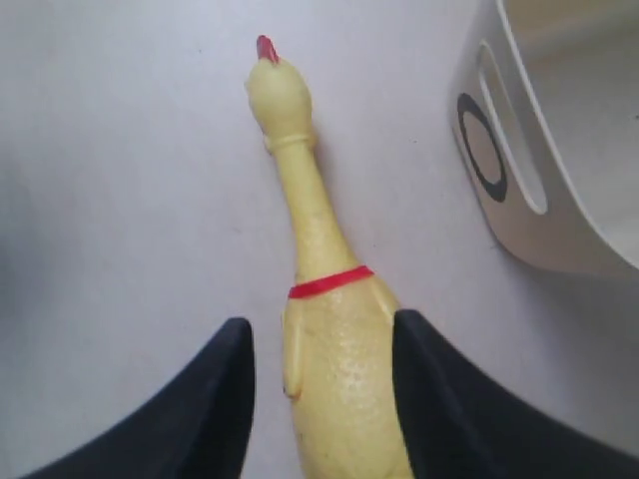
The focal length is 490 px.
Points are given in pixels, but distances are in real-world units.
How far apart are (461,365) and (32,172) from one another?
0.34m

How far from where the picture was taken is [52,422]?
12.39 inches

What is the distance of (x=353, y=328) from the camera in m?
0.24

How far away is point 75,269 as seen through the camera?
1.069ft

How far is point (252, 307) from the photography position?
1.025ft

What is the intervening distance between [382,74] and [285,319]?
0.564 ft

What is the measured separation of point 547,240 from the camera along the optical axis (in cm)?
21.7

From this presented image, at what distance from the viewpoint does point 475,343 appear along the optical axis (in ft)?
0.99

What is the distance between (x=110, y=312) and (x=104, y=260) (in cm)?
3.4

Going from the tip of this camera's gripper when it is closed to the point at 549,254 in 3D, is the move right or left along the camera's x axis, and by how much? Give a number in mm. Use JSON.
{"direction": "right", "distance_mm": 105}

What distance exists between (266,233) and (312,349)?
9.8 centimetres

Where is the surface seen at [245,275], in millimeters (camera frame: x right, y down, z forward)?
(-47, 37, 315)

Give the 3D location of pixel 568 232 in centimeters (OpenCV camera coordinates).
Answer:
(9.6, 0.5, 19.0)

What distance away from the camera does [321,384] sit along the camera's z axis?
236 mm

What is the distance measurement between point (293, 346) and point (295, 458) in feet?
0.31

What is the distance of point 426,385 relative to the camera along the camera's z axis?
89 millimetres

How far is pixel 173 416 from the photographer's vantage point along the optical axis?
0.251 ft

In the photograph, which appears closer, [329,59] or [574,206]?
[574,206]

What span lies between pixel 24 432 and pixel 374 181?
0.903 feet

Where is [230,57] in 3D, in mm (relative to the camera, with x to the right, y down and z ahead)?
(-60, -109, 334)

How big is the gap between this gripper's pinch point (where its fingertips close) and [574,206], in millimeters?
110

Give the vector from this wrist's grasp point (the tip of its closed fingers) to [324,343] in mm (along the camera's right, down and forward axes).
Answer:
(2, 28, 122)

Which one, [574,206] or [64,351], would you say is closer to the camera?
[574,206]

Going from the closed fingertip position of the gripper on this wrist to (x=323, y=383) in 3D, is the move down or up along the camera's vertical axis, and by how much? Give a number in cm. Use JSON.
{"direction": "down", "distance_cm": 4.6}
